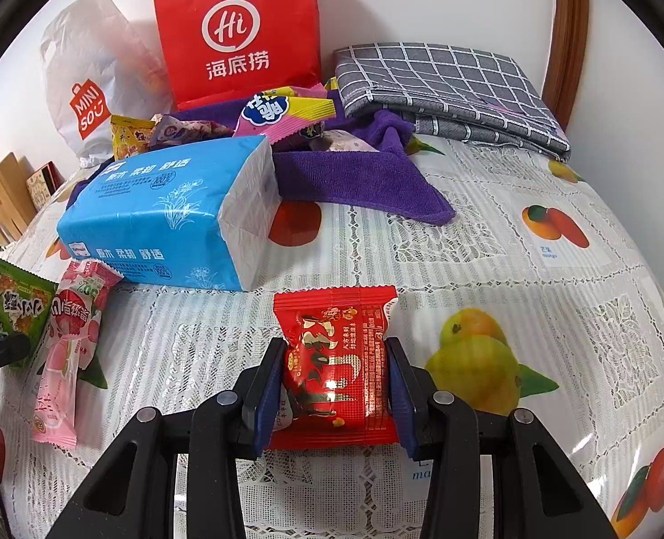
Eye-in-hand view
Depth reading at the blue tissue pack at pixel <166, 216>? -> 113 mm
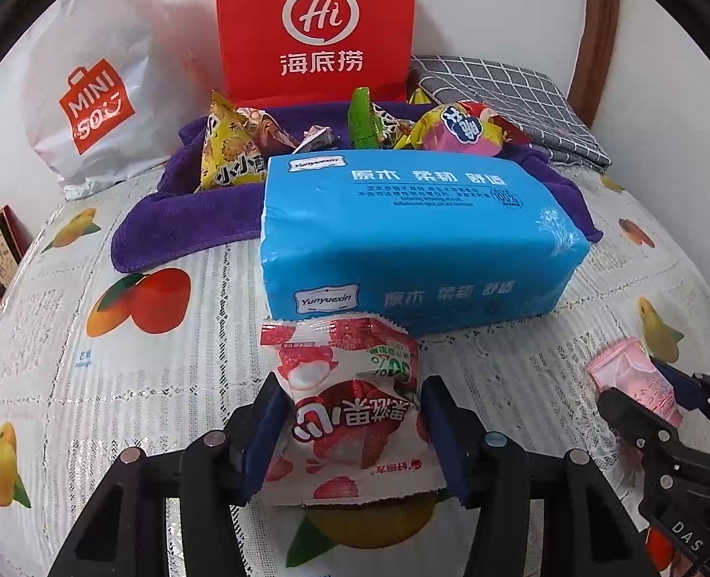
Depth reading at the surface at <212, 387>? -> 118 mm
